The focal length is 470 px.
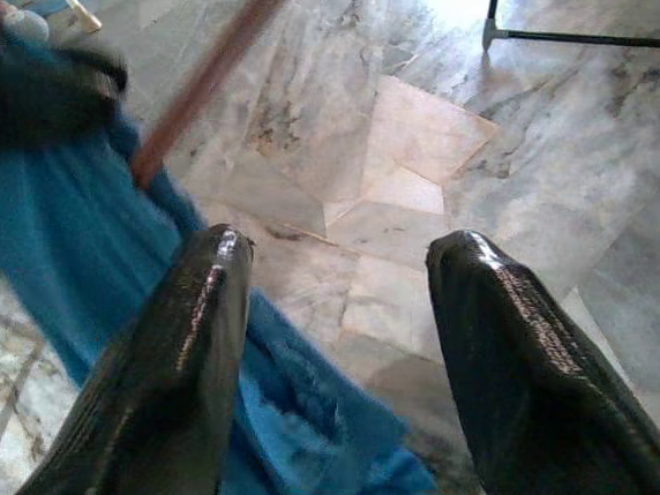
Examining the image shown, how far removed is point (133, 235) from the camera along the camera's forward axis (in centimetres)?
15.8

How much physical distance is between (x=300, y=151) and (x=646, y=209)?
2.252 feet

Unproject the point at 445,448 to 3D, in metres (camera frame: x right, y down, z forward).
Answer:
(0.172, 0.298, 0.695)

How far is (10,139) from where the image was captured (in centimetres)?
13.5

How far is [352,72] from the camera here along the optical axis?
3.881ft

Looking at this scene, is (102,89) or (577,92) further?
(577,92)

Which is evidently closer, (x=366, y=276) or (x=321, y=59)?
(x=366, y=276)

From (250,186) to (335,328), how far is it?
0.396 metres

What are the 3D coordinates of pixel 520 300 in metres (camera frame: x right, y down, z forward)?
(0.028, 0.008, 0.068)

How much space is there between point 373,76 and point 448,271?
3.801 ft

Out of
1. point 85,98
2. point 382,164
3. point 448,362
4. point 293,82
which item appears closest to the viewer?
point 448,362

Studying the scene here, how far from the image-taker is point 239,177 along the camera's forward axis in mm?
1057

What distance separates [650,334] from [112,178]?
2.675 ft

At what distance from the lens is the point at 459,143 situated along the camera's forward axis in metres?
0.992

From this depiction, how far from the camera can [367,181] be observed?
980 millimetres

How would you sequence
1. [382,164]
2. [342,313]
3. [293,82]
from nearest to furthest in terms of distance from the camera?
[342,313] → [382,164] → [293,82]

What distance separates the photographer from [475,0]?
124.5cm

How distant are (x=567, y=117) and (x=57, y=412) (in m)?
1.154

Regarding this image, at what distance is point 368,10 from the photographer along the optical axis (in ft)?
4.311

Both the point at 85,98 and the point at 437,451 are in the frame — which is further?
the point at 437,451

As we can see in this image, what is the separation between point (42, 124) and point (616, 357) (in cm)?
80.2

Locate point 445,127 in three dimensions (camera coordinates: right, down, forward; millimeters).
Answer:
(254, -263, 1023)

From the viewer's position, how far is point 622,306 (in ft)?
2.462
